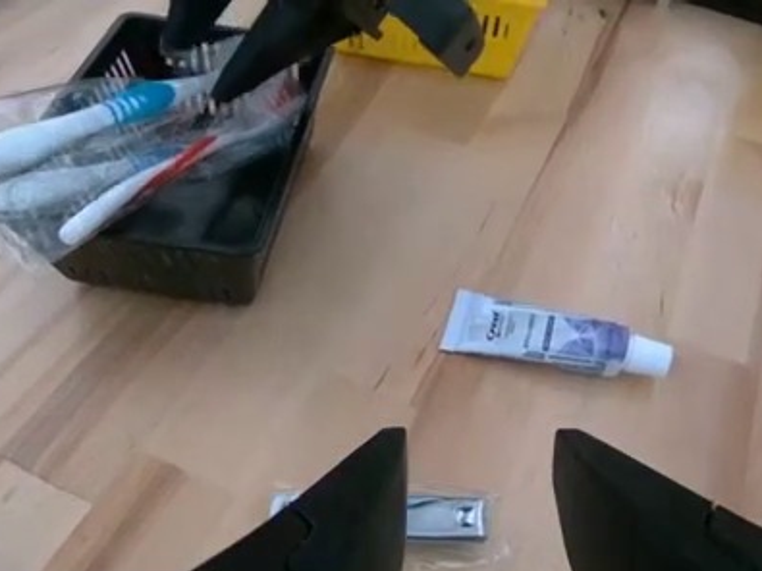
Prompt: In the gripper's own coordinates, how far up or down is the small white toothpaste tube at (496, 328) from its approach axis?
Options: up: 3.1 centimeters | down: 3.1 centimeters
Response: down: 3.1 centimeters

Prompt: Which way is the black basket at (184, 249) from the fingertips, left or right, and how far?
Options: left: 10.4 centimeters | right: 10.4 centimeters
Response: left: 10.4 centimeters

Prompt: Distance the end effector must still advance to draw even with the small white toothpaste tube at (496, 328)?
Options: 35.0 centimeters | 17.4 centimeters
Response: 17.4 centimeters

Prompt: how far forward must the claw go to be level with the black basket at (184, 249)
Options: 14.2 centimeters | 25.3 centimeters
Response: 14.2 centimeters

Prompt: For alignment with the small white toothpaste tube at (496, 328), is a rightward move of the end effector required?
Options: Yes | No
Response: Yes

